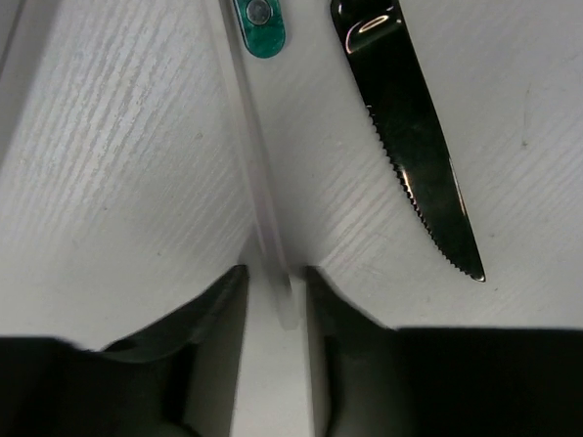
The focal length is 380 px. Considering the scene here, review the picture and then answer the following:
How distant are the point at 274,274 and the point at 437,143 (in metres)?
0.075

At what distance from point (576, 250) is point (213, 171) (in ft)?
0.479

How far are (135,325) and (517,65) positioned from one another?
166 mm

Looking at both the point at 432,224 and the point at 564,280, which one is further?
the point at 564,280

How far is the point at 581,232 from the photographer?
0.149 metres

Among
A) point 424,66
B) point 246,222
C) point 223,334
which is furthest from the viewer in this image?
point 246,222

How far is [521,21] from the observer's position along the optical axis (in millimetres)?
112

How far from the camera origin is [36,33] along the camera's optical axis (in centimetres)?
10.5

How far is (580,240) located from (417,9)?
113 mm

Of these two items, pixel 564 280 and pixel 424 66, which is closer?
pixel 424 66

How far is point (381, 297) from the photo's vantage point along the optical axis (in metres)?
0.157

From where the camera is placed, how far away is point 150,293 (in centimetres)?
14.8

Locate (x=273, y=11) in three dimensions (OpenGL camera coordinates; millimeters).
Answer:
(-5, 56, -104)

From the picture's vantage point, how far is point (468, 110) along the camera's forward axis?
124mm

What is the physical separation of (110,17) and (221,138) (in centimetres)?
4.4

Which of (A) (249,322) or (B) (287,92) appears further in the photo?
(A) (249,322)

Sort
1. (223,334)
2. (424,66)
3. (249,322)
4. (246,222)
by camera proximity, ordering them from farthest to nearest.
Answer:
(249,322) → (246,222) → (424,66) → (223,334)

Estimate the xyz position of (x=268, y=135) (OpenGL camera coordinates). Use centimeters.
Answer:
(-0.7, 2.6, -12.3)

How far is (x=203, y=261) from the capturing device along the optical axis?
14.3cm

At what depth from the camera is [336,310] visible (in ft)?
0.313

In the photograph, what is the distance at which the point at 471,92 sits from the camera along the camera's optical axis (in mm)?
121

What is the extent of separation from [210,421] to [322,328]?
1.22 inches

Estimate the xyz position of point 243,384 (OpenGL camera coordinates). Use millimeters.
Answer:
(-23, -78, -176)
